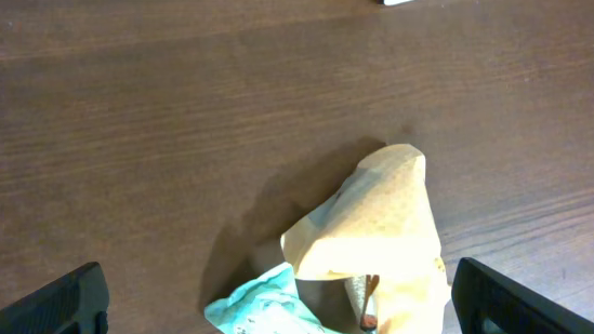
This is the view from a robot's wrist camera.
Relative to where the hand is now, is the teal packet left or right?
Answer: Left.
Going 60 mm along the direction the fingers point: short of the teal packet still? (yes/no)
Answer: Yes.
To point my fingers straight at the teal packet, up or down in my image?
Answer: Down.
